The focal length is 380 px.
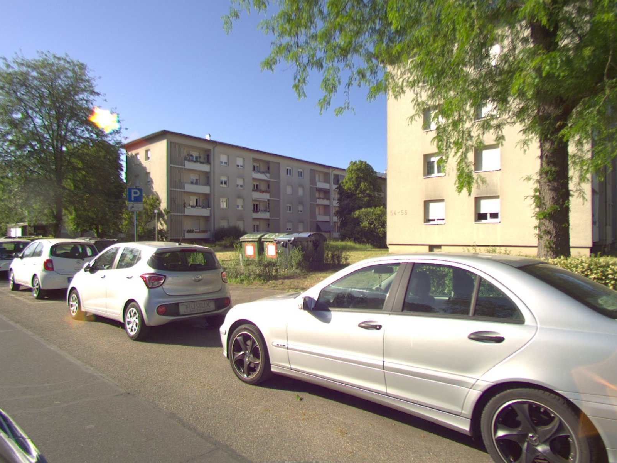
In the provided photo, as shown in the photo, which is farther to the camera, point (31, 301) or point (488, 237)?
point (488, 237)

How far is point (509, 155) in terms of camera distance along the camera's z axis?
2021cm

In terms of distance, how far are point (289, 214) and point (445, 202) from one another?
125 ft

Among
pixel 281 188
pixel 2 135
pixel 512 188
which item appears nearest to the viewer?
pixel 512 188

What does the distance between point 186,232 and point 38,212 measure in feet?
48.3

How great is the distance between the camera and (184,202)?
47.2 m

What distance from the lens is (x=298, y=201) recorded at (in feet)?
198

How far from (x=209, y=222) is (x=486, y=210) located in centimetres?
3543

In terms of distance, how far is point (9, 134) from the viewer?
1297 inches

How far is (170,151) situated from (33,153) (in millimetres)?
14894

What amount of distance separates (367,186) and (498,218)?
110 ft

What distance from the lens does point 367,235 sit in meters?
41.4

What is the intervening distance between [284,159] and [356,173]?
1163 cm

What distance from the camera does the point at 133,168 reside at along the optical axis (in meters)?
49.5

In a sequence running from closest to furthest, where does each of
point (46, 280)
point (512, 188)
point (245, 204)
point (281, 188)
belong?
1. point (46, 280)
2. point (512, 188)
3. point (245, 204)
4. point (281, 188)

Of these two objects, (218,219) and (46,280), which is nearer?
(46,280)

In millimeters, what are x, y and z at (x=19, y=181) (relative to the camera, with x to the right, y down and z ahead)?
(-24193, -4086, 32130)

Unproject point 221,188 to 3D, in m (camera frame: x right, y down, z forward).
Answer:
(-11.26, -5.40, 49.65)

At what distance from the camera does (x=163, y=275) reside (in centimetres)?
581

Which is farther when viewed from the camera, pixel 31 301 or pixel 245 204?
pixel 245 204

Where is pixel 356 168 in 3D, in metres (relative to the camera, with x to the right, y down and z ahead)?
(6.67, -8.58, 54.00)

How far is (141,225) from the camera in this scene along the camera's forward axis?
41.9 meters

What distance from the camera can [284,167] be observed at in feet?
191
